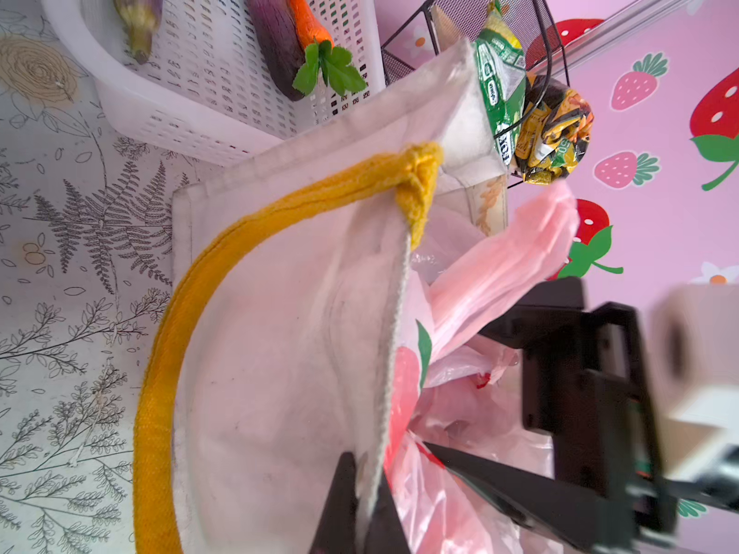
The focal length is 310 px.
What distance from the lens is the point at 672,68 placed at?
23.42 inches

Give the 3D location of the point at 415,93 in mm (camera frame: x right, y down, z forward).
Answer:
(19, -72, 134)

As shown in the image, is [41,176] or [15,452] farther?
[41,176]

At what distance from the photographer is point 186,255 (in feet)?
0.797

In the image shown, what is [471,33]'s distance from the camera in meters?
0.406

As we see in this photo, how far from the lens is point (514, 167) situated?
484 mm

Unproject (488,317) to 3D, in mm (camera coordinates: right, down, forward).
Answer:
(51, 17, 135)

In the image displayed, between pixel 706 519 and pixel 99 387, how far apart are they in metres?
0.907

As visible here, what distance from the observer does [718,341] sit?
9.4 centimetres

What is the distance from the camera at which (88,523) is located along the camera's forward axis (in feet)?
0.596

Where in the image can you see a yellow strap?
(198, 312)

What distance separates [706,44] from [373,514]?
0.874 metres

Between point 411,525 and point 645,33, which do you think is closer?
point 411,525

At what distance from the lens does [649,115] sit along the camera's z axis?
2.009 ft

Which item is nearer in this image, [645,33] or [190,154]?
[190,154]

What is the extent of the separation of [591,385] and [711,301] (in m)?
0.062

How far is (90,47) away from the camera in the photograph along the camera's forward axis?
0.486 feet

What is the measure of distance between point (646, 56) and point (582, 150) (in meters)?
0.343
